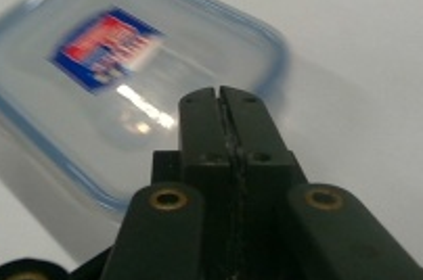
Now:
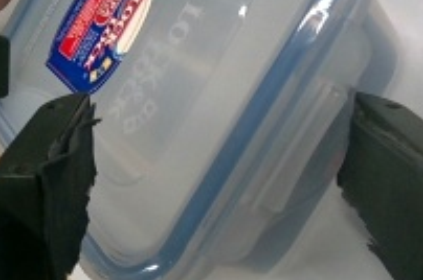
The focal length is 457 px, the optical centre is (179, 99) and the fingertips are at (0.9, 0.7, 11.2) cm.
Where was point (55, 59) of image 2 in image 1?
[59, 58]
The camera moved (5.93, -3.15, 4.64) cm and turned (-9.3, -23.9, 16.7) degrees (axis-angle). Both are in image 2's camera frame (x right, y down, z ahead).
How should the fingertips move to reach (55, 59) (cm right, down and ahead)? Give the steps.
Match in image 1: (59, 58)
Lens distortion: small
Without the rotation = (59, 58) rotated by (9.3, 23.9, -16.7) degrees = (232, -8)
Shift in x = 232 - 55 = 177 px
Pixels from centre = 232 - 179 = 53 px
Depth = (focal length × move right - pixels from centre × move ahead) / shift = (457 × 5.93 - 53 × 4.64) / 177 = (2710.01 - 245.92) / 177 = 2464.09 / 177 = 13.9 cm
Right of the camera = (x - centre x) × depth / focal length = (55 - 179) × 13.9 / 457 = -3.8 cm
Down from the camera = (y - centre y) × depth / focal length = (59 - 99) × 13.9 / 457 = -1.2 cm
Offset = (right, down, depth) - fingertips = (-3.8, -1.2, 13.9) - (0.9, 0.7, 11.2) = (-4.7, -1.9, 2.7) cm
Between the fingers? no
